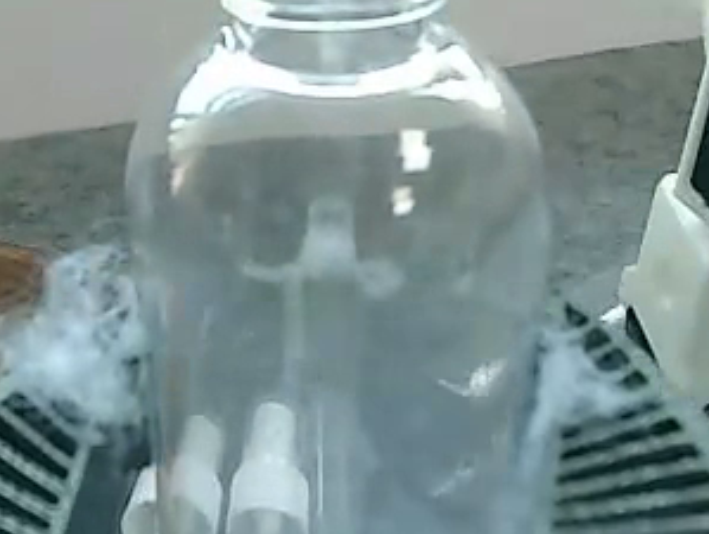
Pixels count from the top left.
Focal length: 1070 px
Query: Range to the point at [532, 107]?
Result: The point at [532, 107] sits about 18.8 in away.
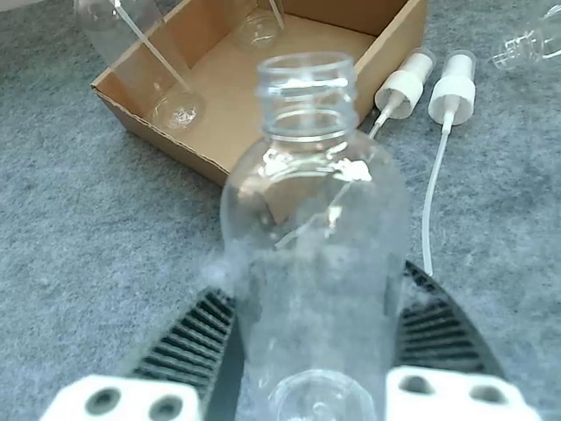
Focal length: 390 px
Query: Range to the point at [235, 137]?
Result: The point at [235, 137] sits about 10.1 in away.
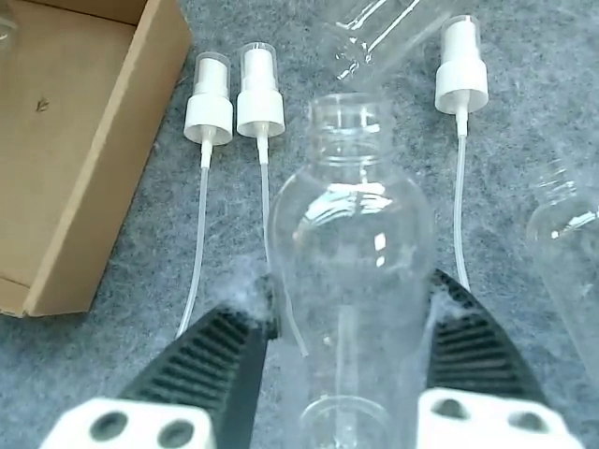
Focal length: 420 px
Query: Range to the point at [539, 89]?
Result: The point at [539, 89] sits about 8.0 in away.
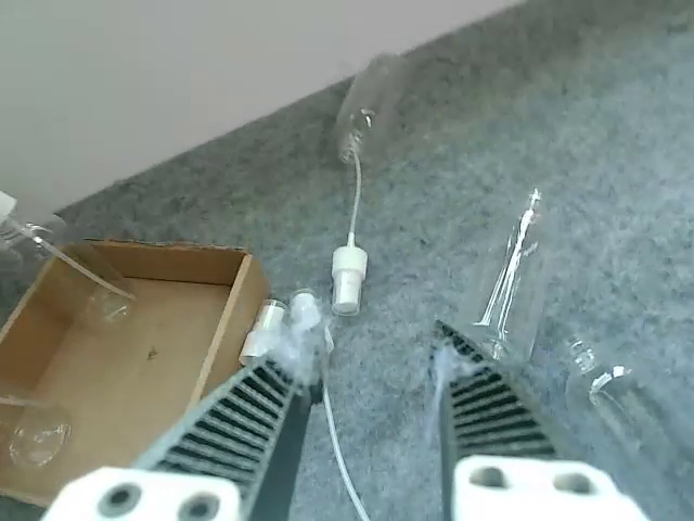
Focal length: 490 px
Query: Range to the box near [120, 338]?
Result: The box near [120, 338] sits about 13.4 in away.
